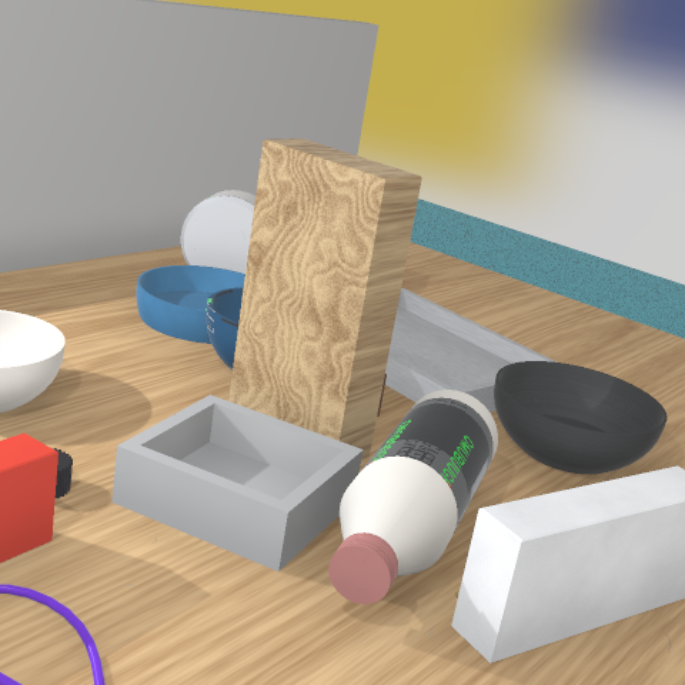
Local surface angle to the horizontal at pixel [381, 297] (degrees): 90 deg
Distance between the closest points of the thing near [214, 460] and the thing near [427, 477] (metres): 0.008 m
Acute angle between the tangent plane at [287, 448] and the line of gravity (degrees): 0 deg
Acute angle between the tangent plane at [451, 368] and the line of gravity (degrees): 90 deg
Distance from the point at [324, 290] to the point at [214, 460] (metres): 0.118 m
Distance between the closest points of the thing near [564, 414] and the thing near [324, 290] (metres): 0.090 m
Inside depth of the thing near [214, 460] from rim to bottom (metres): 0.026 m
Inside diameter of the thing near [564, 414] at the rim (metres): 0.113 m
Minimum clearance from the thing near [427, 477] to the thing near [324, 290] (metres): 0.018 m
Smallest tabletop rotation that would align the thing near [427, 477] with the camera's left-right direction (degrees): 70 deg
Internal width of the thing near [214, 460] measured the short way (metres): 0.072 m
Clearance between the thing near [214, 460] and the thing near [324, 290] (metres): 0.025 m
